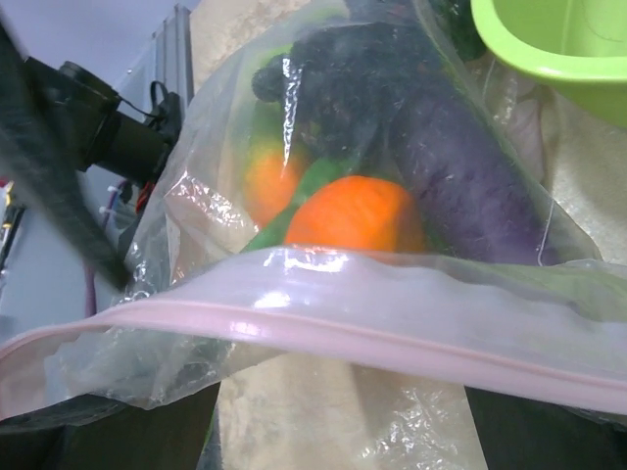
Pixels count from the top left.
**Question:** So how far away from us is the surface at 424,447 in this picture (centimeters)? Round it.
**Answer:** 20 centimeters

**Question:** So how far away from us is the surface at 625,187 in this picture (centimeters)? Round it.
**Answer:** 18 centimeters

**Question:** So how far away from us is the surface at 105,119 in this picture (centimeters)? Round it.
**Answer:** 42 centimeters

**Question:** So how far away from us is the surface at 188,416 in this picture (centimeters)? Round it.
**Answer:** 12 centimeters

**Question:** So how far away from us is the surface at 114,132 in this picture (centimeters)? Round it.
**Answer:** 43 centimeters

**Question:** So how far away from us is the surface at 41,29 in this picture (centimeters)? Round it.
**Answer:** 65 centimeters

